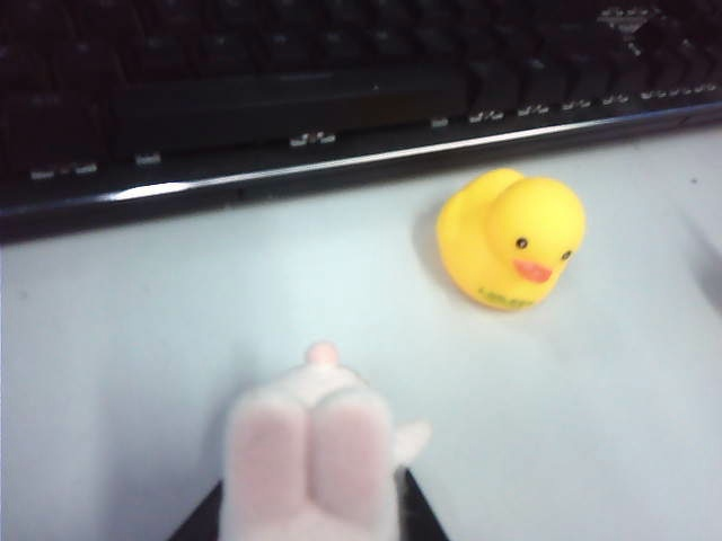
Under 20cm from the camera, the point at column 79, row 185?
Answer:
yes
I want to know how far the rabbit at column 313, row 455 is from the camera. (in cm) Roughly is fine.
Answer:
9cm from the camera.
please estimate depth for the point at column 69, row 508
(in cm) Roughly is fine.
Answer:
Somewhere near 11cm.
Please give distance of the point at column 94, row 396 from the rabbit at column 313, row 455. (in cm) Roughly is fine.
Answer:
7cm or so.
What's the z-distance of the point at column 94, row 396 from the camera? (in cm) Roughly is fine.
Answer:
12cm from the camera.
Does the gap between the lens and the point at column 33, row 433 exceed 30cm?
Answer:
no
